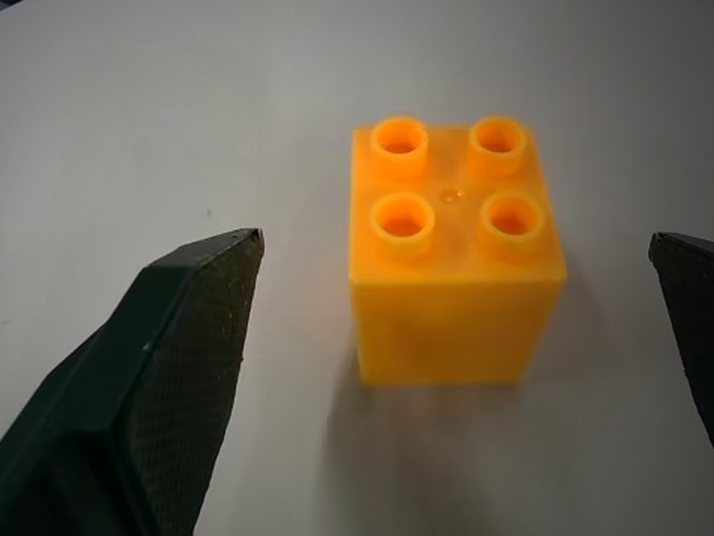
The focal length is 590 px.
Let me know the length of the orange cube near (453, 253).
0.050 m

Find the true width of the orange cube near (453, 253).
0.033 m

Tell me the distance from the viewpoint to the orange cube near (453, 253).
0.093 m

